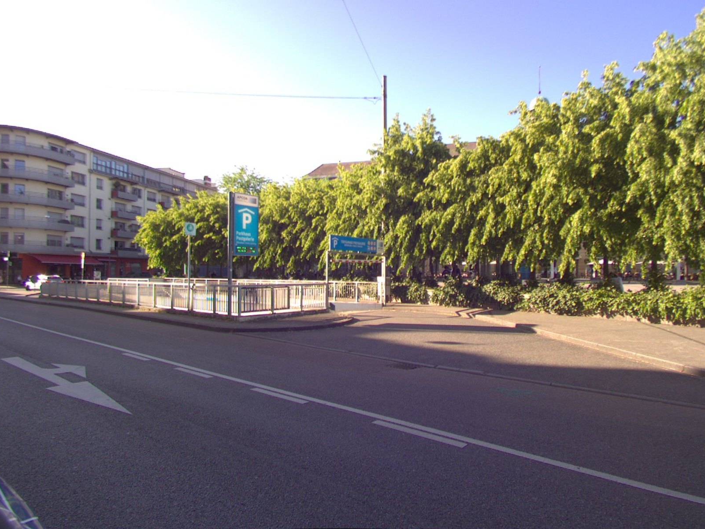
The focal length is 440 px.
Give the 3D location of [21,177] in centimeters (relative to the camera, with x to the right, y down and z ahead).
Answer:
(-3863, -982, 5032)

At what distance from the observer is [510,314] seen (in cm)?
1476

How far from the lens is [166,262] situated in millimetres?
35132

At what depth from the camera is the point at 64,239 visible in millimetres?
56019

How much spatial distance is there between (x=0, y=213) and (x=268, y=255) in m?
42.0

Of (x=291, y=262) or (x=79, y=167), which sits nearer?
(x=291, y=262)

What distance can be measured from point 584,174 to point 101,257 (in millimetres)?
62230

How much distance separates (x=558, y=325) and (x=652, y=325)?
2450mm

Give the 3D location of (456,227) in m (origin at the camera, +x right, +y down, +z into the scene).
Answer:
(3.93, -1.35, 16.79)

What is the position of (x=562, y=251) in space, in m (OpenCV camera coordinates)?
(6.87, -0.42, 14.57)

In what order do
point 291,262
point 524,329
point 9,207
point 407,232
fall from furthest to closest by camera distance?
1. point 9,207
2. point 291,262
3. point 407,232
4. point 524,329

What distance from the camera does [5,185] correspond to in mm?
50661

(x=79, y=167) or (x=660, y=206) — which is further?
(x=79, y=167)

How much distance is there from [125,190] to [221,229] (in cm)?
4270

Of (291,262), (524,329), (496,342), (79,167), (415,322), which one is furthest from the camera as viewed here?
(79,167)

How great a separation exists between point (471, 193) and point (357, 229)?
7.51 meters

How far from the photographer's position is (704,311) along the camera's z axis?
11.5m

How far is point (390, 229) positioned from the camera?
69.1 ft

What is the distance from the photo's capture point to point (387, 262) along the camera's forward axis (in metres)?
21.0

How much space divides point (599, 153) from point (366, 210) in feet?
38.4

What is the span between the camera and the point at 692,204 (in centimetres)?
1079

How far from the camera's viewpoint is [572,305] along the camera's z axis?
558 inches

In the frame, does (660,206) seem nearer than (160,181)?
Yes
